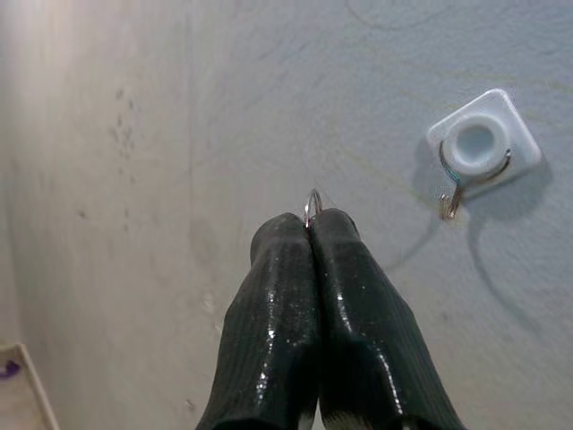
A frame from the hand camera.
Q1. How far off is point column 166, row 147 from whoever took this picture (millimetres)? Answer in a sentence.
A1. It's about 372 millimeters away.

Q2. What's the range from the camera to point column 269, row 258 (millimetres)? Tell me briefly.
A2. Maybe 70 millimeters.

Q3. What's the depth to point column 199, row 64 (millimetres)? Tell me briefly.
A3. Estimated at 308 millimeters.

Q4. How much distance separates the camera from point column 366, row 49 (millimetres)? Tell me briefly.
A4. Maybe 201 millimeters.

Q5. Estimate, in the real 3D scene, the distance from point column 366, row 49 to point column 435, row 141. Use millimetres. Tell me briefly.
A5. 67 millimeters or so.

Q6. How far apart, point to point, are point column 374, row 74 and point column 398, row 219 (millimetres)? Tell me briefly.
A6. Approximately 81 millimeters.

